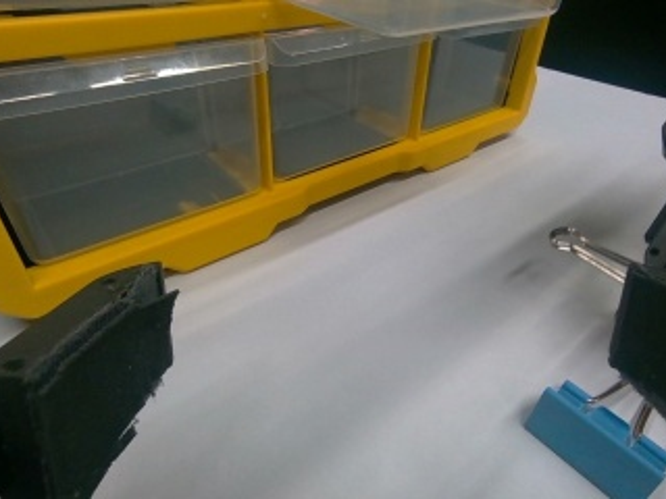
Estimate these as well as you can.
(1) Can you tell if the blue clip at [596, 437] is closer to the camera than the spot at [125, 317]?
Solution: nope
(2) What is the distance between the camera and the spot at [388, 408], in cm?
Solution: 17.7 centimeters
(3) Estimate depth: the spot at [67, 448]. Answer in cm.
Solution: 6.5 centimeters
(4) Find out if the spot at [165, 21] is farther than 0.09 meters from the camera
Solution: yep
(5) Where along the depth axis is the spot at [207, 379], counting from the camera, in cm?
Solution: 18.6 centimeters
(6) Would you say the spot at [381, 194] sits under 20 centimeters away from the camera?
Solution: nope
